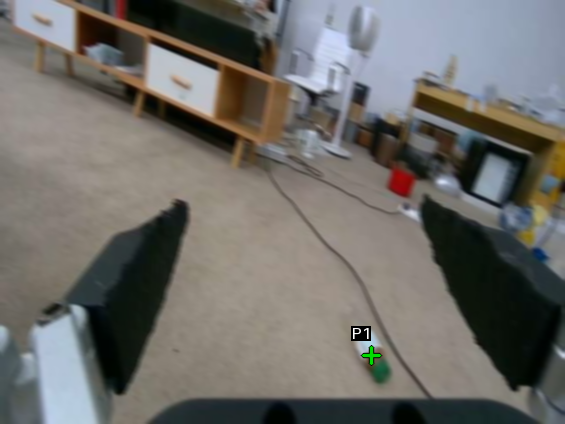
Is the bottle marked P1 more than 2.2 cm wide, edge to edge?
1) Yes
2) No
1) Yes
